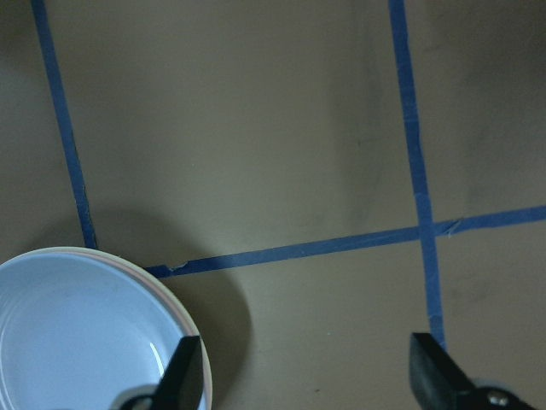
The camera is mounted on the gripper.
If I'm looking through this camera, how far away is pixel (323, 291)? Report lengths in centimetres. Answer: 29 cm.
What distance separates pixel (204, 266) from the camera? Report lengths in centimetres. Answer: 29 cm.
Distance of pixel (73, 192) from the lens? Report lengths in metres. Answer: 0.29 m.
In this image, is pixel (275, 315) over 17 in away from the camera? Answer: No.
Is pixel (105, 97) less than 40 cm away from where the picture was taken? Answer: Yes.
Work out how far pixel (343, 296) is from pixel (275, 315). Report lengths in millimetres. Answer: 52 mm.
